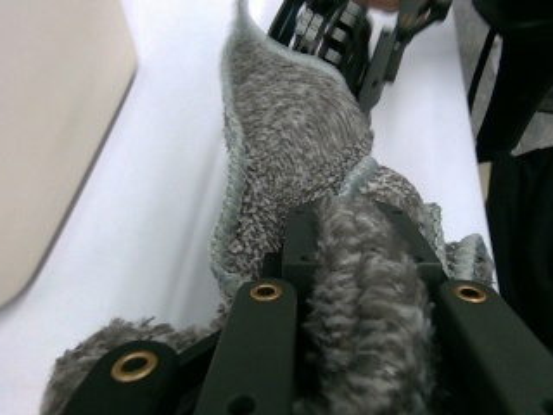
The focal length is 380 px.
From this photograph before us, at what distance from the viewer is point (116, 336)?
81 millimetres

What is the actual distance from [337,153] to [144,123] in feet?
0.770

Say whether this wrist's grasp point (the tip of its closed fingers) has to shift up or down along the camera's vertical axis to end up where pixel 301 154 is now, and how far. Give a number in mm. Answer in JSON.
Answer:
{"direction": "up", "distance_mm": 24}

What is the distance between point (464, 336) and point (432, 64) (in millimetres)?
352

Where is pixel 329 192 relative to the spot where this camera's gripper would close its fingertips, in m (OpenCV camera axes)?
(-0.003, -0.012, 0.009)

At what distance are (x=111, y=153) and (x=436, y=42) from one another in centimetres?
31.9

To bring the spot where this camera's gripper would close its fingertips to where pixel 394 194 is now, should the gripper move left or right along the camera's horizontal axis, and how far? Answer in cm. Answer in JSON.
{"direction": "right", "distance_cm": 1.8}

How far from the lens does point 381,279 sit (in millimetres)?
71

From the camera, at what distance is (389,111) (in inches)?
12.59

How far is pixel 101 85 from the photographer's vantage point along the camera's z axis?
289mm

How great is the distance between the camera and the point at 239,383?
0.052m

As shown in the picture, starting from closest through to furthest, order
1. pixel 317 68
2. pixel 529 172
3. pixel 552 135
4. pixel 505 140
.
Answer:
pixel 317 68, pixel 529 172, pixel 505 140, pixel 552 135

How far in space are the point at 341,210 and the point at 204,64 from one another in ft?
0.972

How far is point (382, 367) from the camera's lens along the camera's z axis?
5.9 cm

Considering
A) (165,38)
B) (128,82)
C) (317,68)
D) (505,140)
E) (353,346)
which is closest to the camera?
(353,346)

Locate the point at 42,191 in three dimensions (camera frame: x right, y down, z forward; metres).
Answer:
(-0.143, -0.010, 0.243)

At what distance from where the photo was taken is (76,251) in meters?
0.261

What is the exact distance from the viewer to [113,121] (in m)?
0.315

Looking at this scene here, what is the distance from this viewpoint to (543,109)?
1.148 metres

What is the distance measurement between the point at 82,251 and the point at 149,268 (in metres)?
0.047

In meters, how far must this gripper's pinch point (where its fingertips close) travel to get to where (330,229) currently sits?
0.026

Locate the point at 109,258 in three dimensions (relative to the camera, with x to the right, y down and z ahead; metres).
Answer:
(-0.109, 0.034, 0.258)

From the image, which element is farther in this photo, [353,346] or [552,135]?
[552,135]

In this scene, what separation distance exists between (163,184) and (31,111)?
0.297 feet

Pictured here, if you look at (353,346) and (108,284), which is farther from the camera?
(108,284)

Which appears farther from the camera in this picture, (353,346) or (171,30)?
(171,30)

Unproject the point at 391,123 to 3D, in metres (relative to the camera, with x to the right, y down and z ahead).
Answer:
(0.099, -0.072, 0.314)
